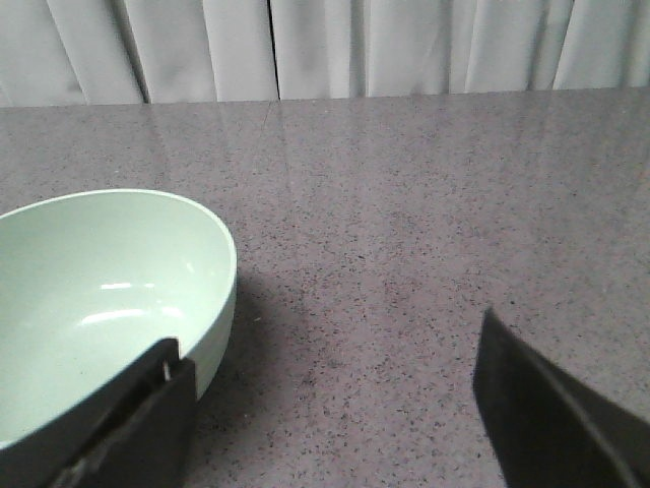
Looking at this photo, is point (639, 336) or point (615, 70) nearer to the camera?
point (639, 336)

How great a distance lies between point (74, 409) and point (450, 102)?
0.69m

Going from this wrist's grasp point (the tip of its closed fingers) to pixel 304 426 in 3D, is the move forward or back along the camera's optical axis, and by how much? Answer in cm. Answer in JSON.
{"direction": "forward", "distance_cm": 19.8}

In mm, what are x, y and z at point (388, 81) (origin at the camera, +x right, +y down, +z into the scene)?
(94, -213, 713)

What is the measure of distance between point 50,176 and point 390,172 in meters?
0.39

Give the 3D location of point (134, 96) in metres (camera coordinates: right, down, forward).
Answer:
(-0.274, -0.199, 0.736)

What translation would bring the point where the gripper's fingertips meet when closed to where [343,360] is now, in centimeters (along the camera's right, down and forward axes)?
(1.2, 5.8, 23.7)

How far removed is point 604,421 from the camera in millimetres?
75

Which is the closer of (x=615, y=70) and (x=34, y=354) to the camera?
(x=34, y=354)

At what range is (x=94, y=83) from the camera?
2.375 ft

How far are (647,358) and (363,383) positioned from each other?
19.5 cm

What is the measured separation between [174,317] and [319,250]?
14.2 centimetres

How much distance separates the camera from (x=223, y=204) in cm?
51.8

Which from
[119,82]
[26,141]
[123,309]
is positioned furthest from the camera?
[119,82]

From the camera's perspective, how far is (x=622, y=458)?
6.5 cm

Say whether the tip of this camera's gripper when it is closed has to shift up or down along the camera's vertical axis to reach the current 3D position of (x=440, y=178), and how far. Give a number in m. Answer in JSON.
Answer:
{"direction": "up", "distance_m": 0.090}

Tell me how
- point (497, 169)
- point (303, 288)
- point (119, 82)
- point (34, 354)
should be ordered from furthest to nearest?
point (119, 82) > point (497, 169) > point (303, 288) > point (34, 354)

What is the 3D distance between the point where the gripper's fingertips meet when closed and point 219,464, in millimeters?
219

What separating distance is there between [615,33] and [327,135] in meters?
0.41

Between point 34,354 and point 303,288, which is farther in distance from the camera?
point 303,288

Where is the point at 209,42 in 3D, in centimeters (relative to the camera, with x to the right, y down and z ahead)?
(-15.4, -26.0, 68.9)

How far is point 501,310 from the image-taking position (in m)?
0.38

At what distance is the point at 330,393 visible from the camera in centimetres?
33.2

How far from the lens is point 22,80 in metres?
0.73

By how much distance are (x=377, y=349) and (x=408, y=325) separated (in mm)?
33

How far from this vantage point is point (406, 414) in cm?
31.8

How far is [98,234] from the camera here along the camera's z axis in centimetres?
36.7
